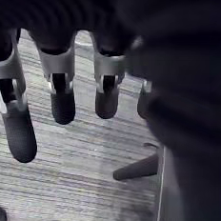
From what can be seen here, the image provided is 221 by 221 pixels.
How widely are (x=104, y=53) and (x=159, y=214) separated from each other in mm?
274

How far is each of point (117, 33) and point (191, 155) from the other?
0.055 metres

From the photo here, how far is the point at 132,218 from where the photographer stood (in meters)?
0.596

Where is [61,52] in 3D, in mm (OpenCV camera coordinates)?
(-25, -29, 151)

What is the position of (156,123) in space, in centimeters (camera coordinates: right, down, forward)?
(1.1, 0.3, 6.7)

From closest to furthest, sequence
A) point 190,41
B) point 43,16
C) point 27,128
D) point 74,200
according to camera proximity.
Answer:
point 190,41 < point 43,16 < point 27,128 < point 74,200

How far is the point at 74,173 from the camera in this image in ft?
1.890

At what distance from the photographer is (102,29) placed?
3.77 inches

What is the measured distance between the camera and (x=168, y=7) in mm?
56

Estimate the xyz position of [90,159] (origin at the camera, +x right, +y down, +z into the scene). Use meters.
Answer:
(-0.041, 0.104, 0.596)

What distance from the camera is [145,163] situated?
0.497 meters

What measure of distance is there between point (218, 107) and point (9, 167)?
536mm

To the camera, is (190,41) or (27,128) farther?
(27,128)

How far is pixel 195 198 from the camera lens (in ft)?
0.207

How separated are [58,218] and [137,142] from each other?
0.239m

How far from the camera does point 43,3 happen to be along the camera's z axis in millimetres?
88

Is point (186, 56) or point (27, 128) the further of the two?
point (27, 128)

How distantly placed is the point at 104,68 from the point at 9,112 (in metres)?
0.063

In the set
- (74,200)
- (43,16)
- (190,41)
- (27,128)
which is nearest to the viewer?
(190,41)

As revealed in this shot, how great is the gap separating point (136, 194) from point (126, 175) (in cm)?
8.3

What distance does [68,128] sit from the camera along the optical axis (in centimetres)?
59.7

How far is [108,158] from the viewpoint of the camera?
2.005 feet
